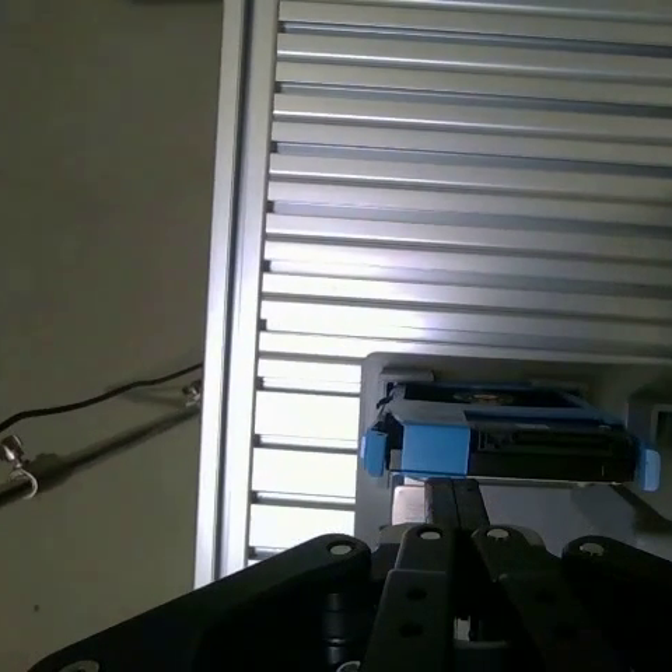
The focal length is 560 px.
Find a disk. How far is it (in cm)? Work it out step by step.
Location: (525, 445)
Opposite edges: (369, 428), (631, 433)
Size in pixels = sqrt((631 - 369)^2 + (433 - 428)^2) = 262 px
Actual size ≈ 10.8 cm
Depth = focal length * actual size / size in pixels = 560 * 10.8 / 262 = 23.1 cm
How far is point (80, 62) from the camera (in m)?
1.166
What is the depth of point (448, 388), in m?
0.333
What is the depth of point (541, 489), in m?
0.371
